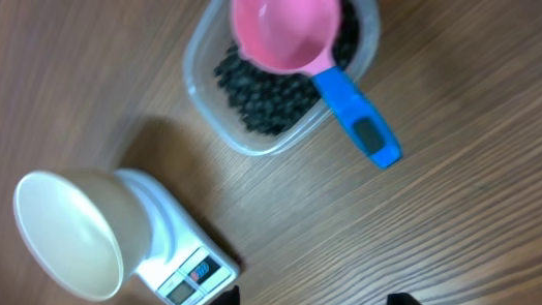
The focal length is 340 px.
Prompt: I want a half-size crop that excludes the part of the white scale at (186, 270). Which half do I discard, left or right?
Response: left

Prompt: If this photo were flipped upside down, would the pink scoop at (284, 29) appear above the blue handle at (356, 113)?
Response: no

